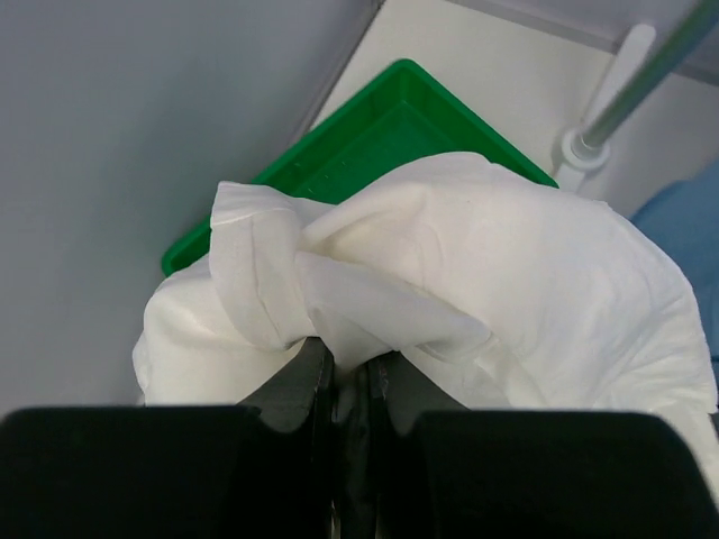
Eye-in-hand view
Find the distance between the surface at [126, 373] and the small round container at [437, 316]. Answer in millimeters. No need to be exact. I can't answer that: there isn't a small round container in the photo.
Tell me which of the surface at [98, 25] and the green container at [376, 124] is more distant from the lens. the green container at [376, 124]
